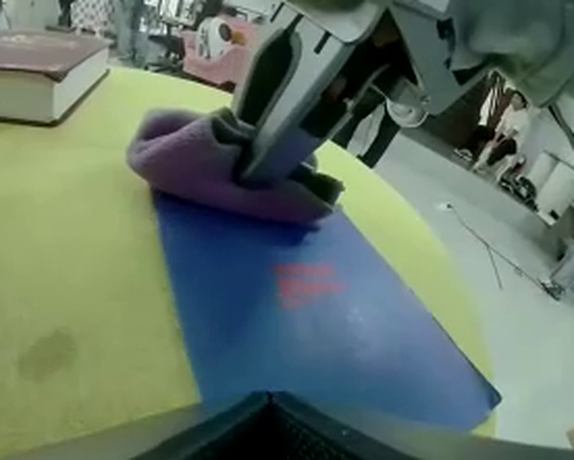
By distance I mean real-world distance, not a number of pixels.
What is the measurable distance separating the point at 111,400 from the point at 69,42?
0.388 metres

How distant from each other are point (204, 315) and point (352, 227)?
0.150 m

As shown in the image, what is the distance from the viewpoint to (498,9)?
0.130m

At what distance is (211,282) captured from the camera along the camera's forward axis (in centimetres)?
15.3

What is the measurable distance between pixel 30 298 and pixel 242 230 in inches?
4.83

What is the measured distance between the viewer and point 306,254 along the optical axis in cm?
19.8

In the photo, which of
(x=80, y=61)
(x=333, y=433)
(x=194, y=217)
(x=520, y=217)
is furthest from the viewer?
(x=520, y=217)

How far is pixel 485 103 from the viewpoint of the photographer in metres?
4.299

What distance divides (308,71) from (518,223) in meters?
4.514

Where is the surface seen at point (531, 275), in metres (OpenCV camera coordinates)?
(2.433, 0.435, 2.710)

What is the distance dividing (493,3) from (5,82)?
1.078 ft

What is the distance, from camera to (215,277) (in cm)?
15.6

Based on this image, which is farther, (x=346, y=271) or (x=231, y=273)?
(x=346, y=271)

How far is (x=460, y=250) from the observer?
99.70 inches

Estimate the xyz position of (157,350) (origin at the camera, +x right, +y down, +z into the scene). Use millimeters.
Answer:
(-51, 48, 114)

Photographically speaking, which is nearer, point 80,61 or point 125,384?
point 125,384

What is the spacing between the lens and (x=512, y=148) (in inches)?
162.82

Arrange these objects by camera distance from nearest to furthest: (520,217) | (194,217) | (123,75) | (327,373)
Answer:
(327,373) < (194,217) < (123,75) < (520,217)

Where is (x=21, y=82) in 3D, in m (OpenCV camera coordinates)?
(-0.204, -0.118, 0.185)

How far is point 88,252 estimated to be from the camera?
0.137 meters

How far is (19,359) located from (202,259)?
0.097 metres

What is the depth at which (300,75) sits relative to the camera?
0.505 feet

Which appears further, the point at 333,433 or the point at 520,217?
the point at 520,217
